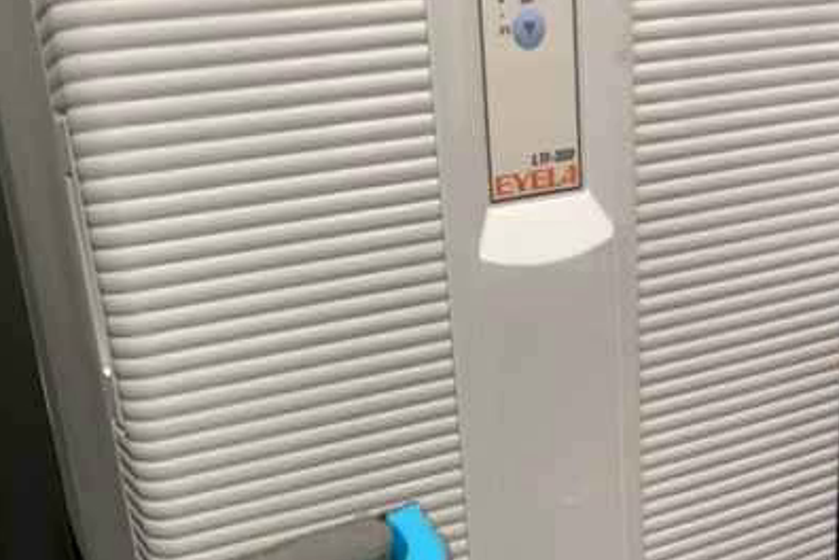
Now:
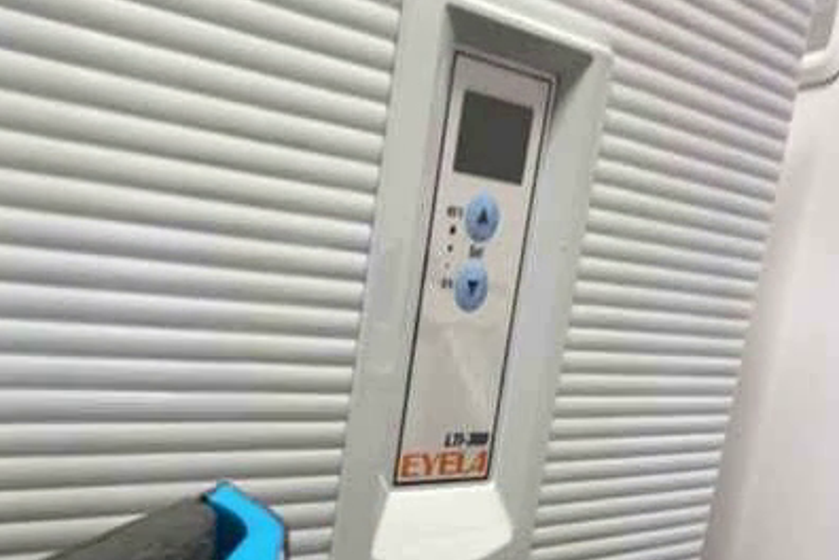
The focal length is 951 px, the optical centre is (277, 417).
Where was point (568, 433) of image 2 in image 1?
[657, 131]
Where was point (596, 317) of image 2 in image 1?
[663, 23]
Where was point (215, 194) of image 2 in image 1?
[291, 1]
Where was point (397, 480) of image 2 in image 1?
[493, 198]
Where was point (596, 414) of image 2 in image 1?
[687, 116]
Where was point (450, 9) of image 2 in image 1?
out of view
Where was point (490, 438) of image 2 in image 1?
[576, 152]
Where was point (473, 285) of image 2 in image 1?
[530, 26]
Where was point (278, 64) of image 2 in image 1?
out of view
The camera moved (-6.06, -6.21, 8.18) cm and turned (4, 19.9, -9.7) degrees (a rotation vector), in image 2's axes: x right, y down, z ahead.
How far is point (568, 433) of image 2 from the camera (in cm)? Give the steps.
Same point in image 1: (657, 131)
Lens distortion: small
Corrected for the turn = (657, 131) rotated by (-4, -19.9, 9.7) degrees = (339, 256)
Shift in x = 339 - 568 = -229 px
Pixels from centre = 339 - 277 = 62 px
Depth = (focal length * move right - pixels from centre * move ahead) / shift = (951 * (-6.06) - 62 * 8.18) / (-229) = (-5763.06 - 507.16) / (-229) = -6270.22 / (-229) = 27.4 cm
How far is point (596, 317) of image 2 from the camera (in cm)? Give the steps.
Same point in image 1: (663, 23)
Lens distortion: small
Corrected for the turn = (663, 23) rotated by (-4, -19.9, 9.7) degrees = (358, 164)
Shift in x = 358 - 596 = -238 px
Pixels from centre = 358 - 277 = 81 px
Depth = (focal length * move right - pixels from centre * move ahead) / shift = (951 * (-6.06) - 81 * 8.18) / (-238) = (-5763.06 - 662.58) / (-238) = -6425.64 / (-238) = 27.0 cm
